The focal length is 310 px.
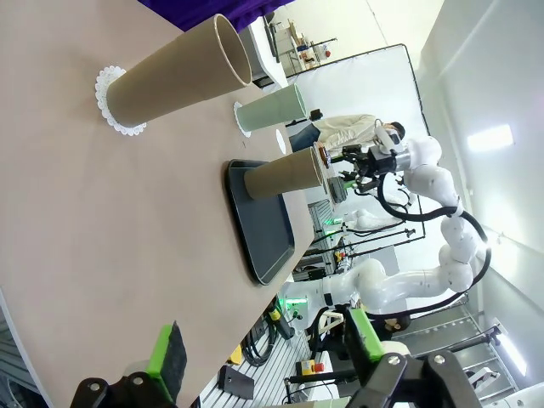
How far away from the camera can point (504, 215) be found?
2.821 m

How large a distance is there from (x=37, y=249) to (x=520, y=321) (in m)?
4.052

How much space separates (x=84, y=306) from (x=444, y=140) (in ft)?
15.419

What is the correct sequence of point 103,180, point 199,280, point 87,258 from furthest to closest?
point 199,280 → point 103,180 → point 87,258

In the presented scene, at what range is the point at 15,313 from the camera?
6.31 inches

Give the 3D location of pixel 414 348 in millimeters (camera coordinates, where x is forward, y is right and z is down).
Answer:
(3309, 1861, 1744)

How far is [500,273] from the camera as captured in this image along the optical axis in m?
3.010

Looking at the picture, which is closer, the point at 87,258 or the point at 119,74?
the point at 87,258

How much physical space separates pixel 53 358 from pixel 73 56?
0.295 meters

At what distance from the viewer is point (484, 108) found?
9.133 feet

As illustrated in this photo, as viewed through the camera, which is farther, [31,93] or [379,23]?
[379,23]

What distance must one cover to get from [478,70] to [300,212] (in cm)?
316.1

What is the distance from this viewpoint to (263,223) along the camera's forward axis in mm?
722

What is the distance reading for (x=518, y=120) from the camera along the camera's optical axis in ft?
7.266

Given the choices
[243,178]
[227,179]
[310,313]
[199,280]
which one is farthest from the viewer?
[310,313]

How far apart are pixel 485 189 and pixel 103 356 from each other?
4176 millimetres

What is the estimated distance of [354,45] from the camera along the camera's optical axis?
12.189ft

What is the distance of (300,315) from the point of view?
1072 mm

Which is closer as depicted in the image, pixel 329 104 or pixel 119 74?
pixel 119 74

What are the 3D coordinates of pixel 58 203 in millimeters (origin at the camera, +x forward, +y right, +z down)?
(224, -180, -6)

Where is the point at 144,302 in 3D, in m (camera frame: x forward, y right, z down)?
(0.300, -0.130, 0.097)

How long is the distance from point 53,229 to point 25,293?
6.1 cm

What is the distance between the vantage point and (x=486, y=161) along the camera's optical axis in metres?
3.050
